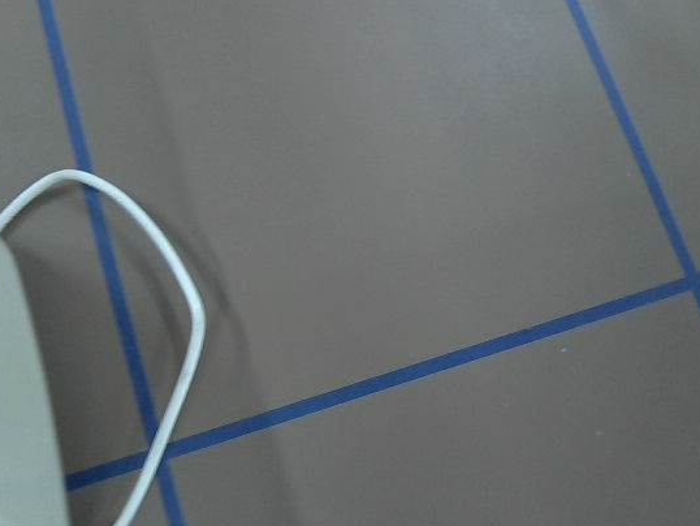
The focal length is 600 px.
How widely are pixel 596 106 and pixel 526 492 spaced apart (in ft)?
0.968

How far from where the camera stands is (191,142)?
1.452ft

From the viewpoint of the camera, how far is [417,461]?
1.357 ft

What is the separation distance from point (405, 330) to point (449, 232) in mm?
80

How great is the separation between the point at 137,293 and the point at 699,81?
466 mm

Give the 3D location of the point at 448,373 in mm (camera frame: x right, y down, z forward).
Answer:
(69, 77, 427)

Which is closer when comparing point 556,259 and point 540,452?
point 540,452

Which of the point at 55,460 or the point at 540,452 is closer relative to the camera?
the point at 55,460

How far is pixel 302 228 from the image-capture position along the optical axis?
0.438 m

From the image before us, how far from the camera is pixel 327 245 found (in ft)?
1.433

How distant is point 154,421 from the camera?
15.91 inches

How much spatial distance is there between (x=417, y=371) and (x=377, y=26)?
0.268 m

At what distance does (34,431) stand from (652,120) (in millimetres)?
488

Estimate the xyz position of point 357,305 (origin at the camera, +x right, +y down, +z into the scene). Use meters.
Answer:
(0.005, 0.030, 0.431)

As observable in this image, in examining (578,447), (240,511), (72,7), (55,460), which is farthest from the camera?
(72,7)

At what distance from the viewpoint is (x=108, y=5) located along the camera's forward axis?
0.458 metres

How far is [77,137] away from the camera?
17.16 inches

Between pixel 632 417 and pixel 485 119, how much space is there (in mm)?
241

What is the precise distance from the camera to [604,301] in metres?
0.447

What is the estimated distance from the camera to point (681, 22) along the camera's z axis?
49.8 cm

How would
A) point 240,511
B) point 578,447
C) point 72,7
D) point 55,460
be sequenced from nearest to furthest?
point 55,460 → point 240,511 → point 578,447 → point 72,7

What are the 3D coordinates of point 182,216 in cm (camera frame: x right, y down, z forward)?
(-12.1, -3.3, 43.2)

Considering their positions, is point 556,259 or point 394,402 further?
point 556,259
